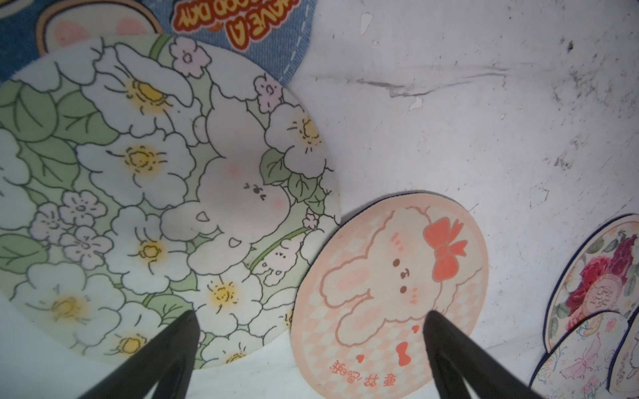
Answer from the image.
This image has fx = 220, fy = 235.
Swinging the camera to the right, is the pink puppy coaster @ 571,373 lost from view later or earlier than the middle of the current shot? Later.
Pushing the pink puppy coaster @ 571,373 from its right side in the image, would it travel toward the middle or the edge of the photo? The middle.
